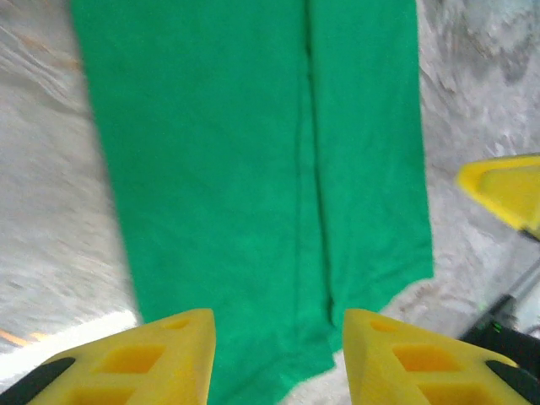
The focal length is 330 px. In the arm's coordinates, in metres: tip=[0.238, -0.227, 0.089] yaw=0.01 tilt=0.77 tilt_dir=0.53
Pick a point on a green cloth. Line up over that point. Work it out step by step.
Green cloth: pixel (257, 122)
Going straight down, the gripper lands at: (176, 270)
Gap right in the picture: about 0.042 m
Gap up in the picture: about 0.068 m
Picture right, in the arm's axes = (cos(yaw), sin(yaw)) = (cos(0.01), sin(0.01)) = (1.000, 0.010)
Picture up, in the arm's axes = (-sin(yaw), cos(yaw)) = (-0.010, 1.000)
Move = gap right * picture right + gap up * picture up = 0.042 * (1.000, 0.010) + 0.068 * (-0.010, 1.000) = (0.041, 0.068) m
Goal = tip + move = (0.238, -0.227) + (0.041, 0.068) = (0.279, -0.159) m
Distance to move = sqrt(0.041^2 + 0.068^2) = 0.079 m
Lined up before moving (within 0.02 m)? 0.079 >= 0.02, so no
